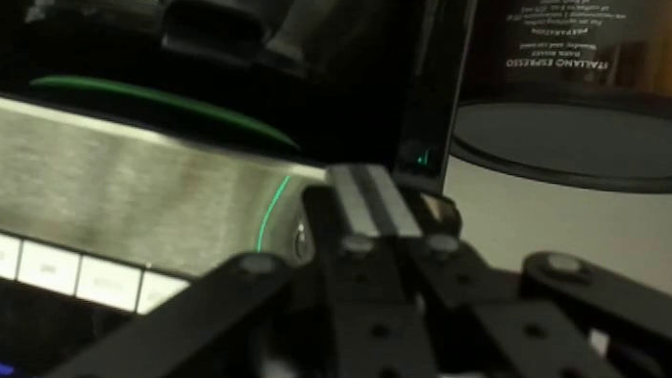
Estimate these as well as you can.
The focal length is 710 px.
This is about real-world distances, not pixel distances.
Prompt: How much is the distance from the point at (262, 16) to the point at (108, 265)?
Response: 0.073 m

Prompt: Taking depth into account, what's the distance between the point at (55, 182) and the point at (185, 94)?
Response: 0.057 m

Prompt: What's the range from the camera to the point at (185, 94)?
Response: 0.218 m

Prompt: Farther one, the point at (262, 16) or the point at (664, 142)?
Response: the point at (664, 142)

Prompt: Which one is less deep in the scene, the point at (647, 58) or the point at (572, 211)?
Response: the point at (647, 58)

Prompt: Need depth of the point at (55, 182) from the camera.
Response: 0.176 m

Prompt: Can you tell how far the point at (108, 265) is from the camera?
Response: 0.172 m

